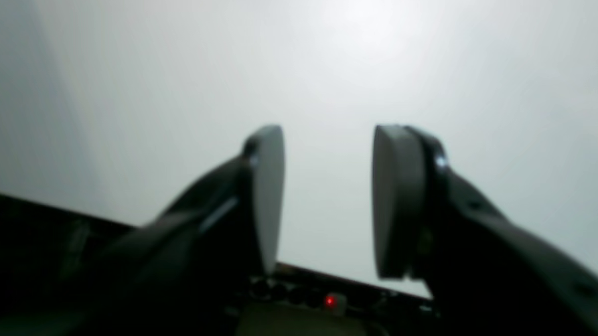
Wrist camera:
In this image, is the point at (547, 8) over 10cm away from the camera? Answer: Yes
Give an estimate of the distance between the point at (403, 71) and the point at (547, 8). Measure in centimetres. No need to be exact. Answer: 11cm
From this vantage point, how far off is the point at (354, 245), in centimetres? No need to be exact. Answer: 21cm
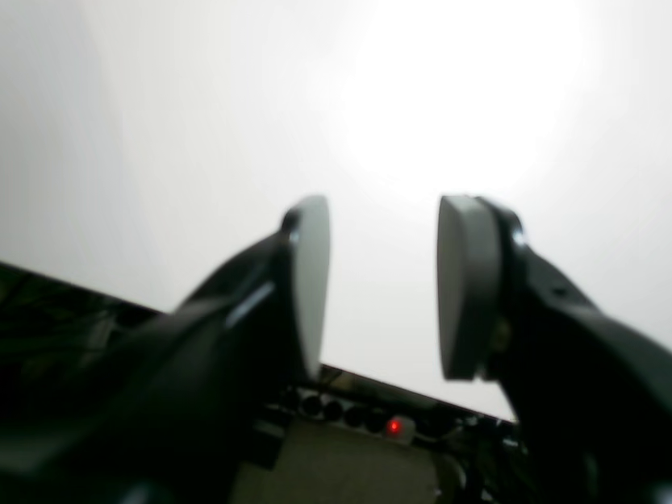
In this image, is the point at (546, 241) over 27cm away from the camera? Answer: No
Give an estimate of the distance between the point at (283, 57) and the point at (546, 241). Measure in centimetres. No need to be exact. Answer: 18cm
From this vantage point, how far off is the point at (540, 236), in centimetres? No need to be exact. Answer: 22cm
